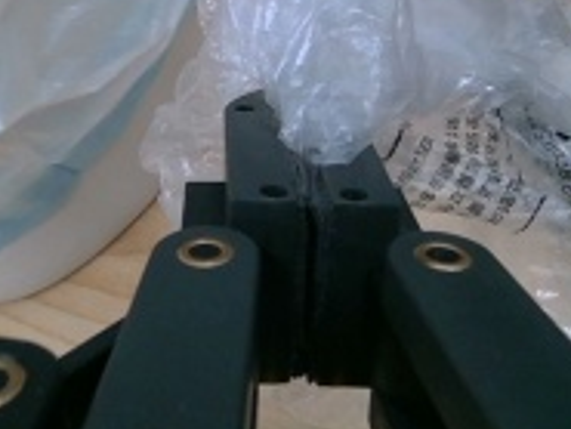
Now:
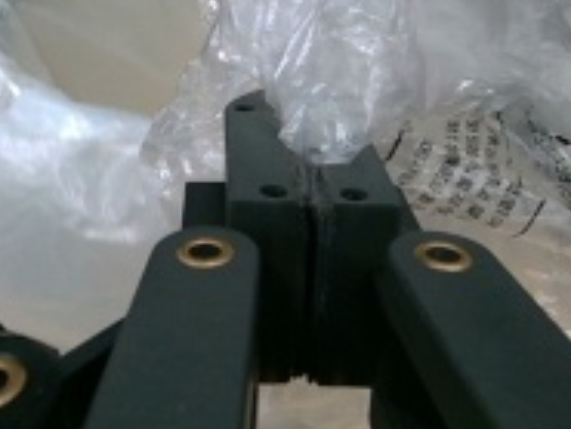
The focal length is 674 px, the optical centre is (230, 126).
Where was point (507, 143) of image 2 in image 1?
moved
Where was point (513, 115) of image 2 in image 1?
moved
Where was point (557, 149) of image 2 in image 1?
moved
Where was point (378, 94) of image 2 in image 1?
moved
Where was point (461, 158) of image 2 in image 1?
moved
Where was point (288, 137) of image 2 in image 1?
moved
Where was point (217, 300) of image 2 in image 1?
on the gripper
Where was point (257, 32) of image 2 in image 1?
moved
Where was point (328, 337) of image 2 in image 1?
on the gripper
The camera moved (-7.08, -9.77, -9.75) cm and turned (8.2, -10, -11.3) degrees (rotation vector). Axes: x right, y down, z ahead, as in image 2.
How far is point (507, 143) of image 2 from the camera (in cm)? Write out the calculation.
In image 1: it moved, so can't triangulate
Estimated depth ≈ 11.7 cm
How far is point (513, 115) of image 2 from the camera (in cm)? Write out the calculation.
In image 1: it moved, so can't triangulate
Estimated depth ≈ 12.1 cm
